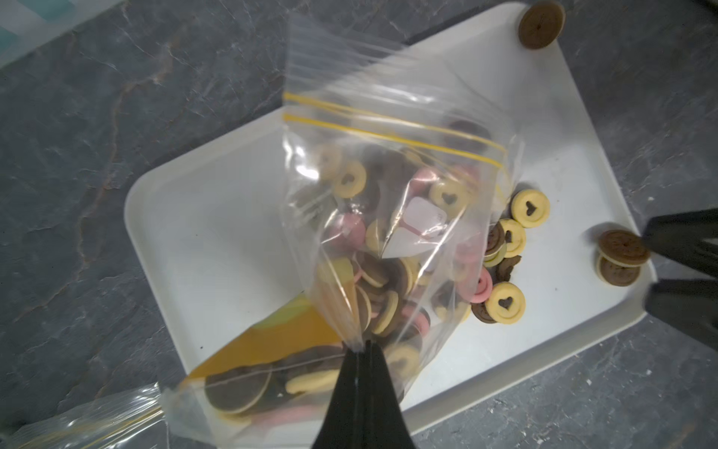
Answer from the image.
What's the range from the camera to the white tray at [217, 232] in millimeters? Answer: 216
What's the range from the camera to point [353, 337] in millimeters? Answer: 93
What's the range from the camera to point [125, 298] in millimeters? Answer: 217
